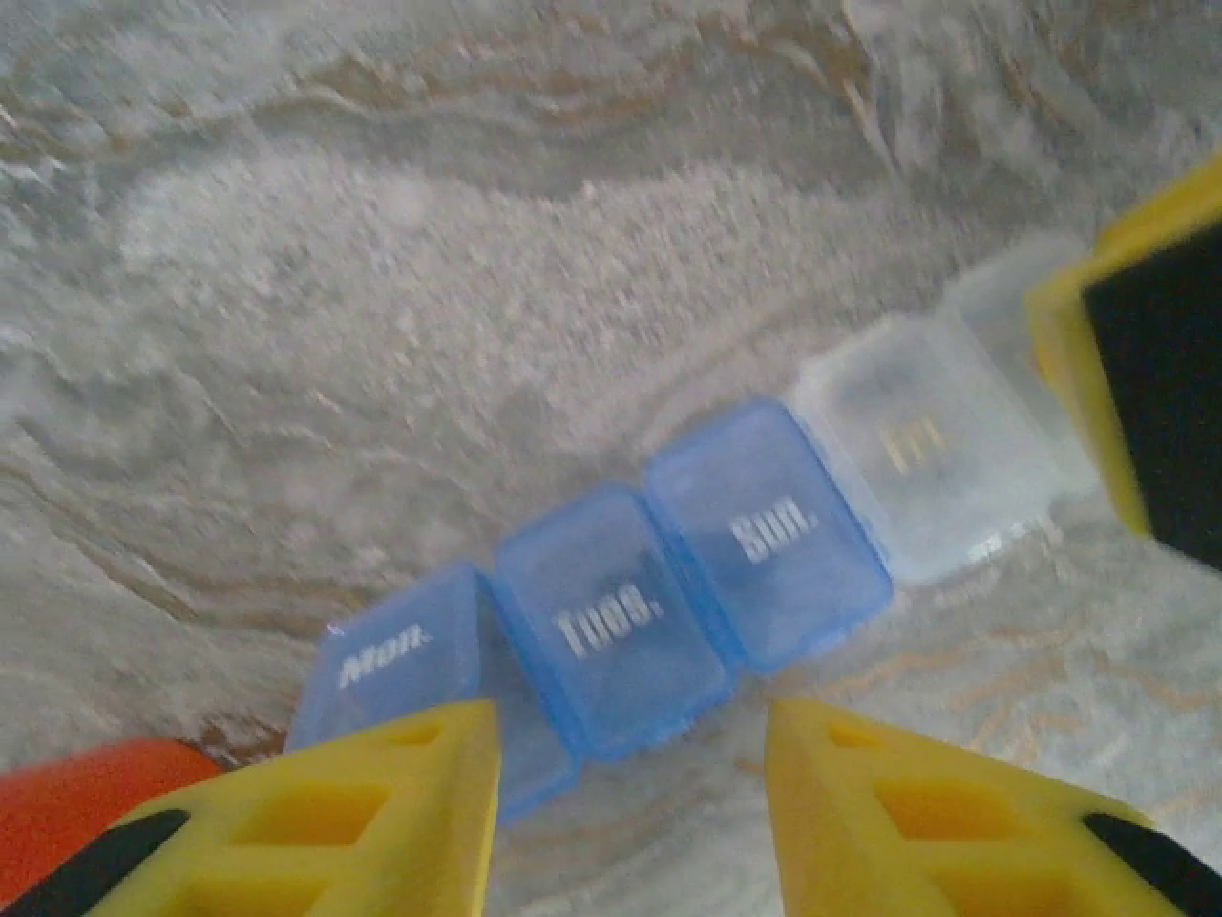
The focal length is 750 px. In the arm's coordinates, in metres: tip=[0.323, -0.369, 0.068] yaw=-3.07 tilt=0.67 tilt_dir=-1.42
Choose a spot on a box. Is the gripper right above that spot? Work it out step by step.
Box: pixel (755, 535)
Going straight down, the gripper lands at: (641, 717)
Offset right in the image ≈ 0.018 m
Offset up in the image ≈ 0.029 m
Image right, in the arm's axes = (cos(yaw), sin(yaw)) = (cos(-3.07), sin(-3.07)) = (-0.997, -0.072)
Image up, in the arm's axes = (-sin(yaw), cos(yaw)) = (0.072, -0.997)
Move = offset right * image right + offset up * image up = 0.018 * (-0.997, -0.072) + 0.029 * (0.072, -0.997) = (-0.016, -0.030) m
Target = tip + move = (0.323, -0.369) + (-0.016, -0.030) = (0.307, -0.399) m
Distance to move = sqrt((-0.016)^2 + (-0.030)^2) = 0.034 m
Lined up (within 0.02 m)? 0.034 >= 0.02, so no
